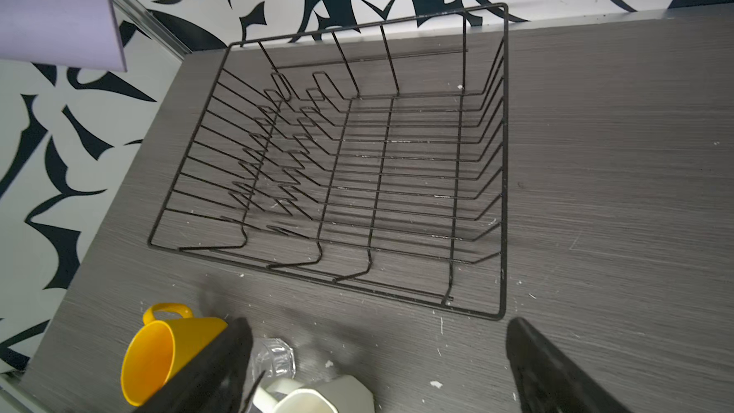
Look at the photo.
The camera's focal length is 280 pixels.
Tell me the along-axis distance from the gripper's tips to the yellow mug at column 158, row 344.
0.159 m.
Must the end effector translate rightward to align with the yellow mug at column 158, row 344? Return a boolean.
False
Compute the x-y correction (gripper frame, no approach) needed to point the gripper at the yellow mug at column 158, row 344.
Left by 0.286 m, down by 0.253 m.
